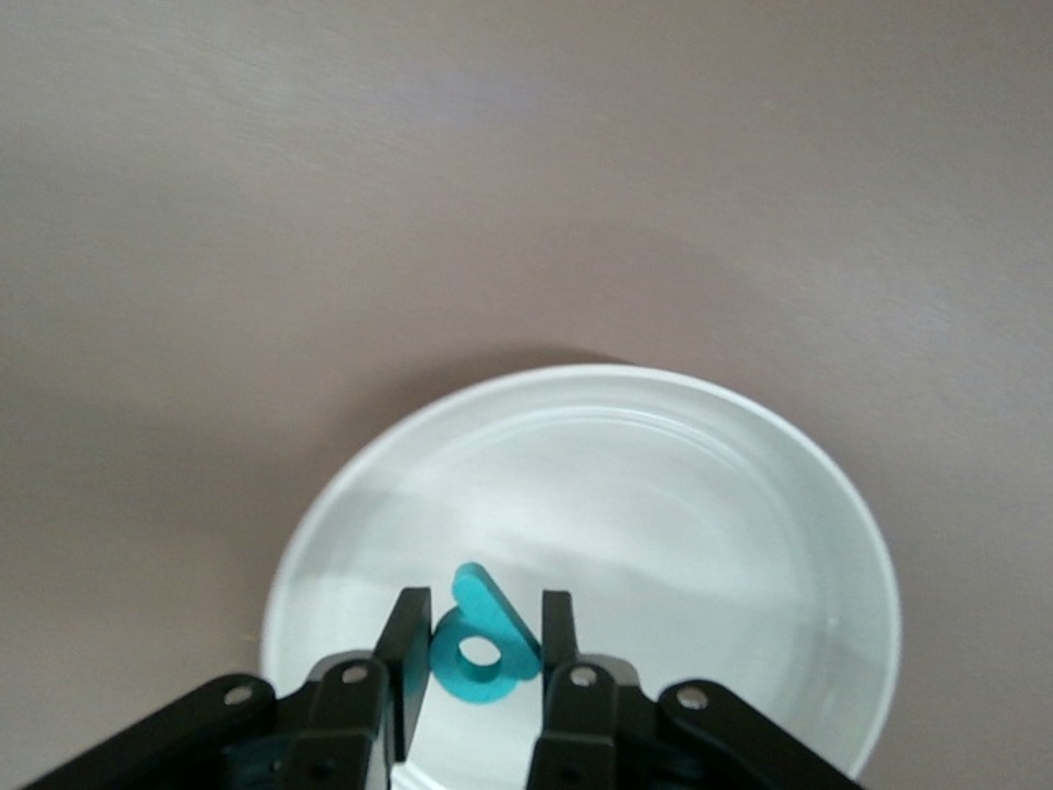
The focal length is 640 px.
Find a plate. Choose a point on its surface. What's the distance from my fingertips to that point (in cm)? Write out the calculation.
Where the fingertips would meet: at (488, 629), depth ≈ 16.4 cm
Plate: at (718, 552), depth ≈ 21.0 cm
Forward = object depth − fingertip depth = 21.0 − 16.4 = 4.6 cm
Right of the fingertips ≈ 7.3 cm
Down from the fingertips ≈ -0.9 cm
Distance = √(forward² + right² + down²) = √(4.6² + 7.3² + (-0.9)²) = 8.7 cm
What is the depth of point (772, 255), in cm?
19.9
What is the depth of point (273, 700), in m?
0.113
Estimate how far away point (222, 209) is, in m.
0.187
